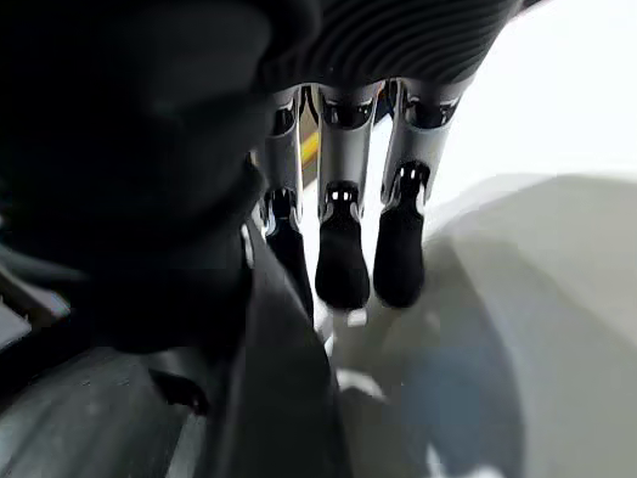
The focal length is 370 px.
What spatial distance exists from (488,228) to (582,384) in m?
0.048

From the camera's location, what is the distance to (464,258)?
4.53 inches

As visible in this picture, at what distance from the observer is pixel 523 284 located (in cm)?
10.7

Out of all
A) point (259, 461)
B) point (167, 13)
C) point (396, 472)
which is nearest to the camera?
point (167, 13)

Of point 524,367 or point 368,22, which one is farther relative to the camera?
point 524,367

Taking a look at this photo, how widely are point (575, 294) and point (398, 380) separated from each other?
0.063 metres

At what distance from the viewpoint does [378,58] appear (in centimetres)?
6.6

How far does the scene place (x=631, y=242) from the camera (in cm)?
7.9

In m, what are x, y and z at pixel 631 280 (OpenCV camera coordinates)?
(0.068, 0.009, 0.079)

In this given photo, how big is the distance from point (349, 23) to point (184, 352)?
2.54 inches

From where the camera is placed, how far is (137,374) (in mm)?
64

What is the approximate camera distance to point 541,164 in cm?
10.8

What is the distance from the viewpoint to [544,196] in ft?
0.337

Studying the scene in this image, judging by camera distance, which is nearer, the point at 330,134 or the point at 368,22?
the point at 368,22

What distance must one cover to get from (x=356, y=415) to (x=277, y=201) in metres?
0.077

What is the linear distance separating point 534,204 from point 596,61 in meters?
0.050

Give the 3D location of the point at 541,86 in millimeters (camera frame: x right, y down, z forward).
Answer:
(76, -52, 128)

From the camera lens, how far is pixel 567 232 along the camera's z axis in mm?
94

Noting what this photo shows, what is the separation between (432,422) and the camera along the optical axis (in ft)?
0.355

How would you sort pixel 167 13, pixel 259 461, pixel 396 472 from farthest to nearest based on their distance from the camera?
pixel 396 472 → pixel 259 461 → pixel 167 13

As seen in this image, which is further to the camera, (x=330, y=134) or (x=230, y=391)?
(x=330, y=134)

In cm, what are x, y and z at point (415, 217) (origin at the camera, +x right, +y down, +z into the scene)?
(3.1, -0.7, 11.8)

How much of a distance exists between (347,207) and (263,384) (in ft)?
0.232
